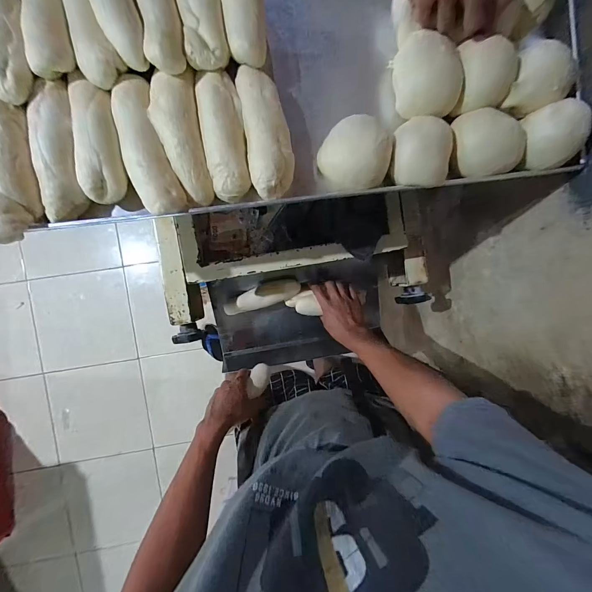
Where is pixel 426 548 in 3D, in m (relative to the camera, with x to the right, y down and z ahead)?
(0.093, 0.181, 0.217)

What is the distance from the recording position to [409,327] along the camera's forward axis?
3.062ft

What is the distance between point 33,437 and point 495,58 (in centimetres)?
187.9

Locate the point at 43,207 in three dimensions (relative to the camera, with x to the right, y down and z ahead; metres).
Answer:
(-0.277, -0.096, 0.333)

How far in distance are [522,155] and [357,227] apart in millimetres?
230

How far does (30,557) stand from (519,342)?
1962 millimetres

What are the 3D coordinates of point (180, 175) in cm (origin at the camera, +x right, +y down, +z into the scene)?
(-12.8, -13.3, 33.5)

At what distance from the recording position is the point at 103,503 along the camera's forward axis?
1393 millimetres

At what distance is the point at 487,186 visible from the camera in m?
0.545

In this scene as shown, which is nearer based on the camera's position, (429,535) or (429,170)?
(429,535)

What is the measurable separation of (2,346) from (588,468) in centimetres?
190.0

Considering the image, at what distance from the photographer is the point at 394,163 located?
34.9 centimetres

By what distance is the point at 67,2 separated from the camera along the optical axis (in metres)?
0.319

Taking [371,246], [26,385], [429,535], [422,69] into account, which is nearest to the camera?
[429,535]

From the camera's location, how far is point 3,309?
1.302 metres

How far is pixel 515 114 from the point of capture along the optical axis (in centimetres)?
36.5

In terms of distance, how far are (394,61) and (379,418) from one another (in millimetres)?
489

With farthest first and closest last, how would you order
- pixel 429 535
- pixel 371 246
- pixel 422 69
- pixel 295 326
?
pixel 295 326
pixel 371 246
pixel 422 69
pixel 429 535

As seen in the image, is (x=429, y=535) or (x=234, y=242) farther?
(x=234, y=242)

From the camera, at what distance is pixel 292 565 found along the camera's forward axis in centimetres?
24.4

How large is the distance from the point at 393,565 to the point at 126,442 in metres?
1.601

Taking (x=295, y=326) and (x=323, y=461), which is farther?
(x=295, y=326)

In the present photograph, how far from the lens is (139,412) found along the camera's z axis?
1.483m
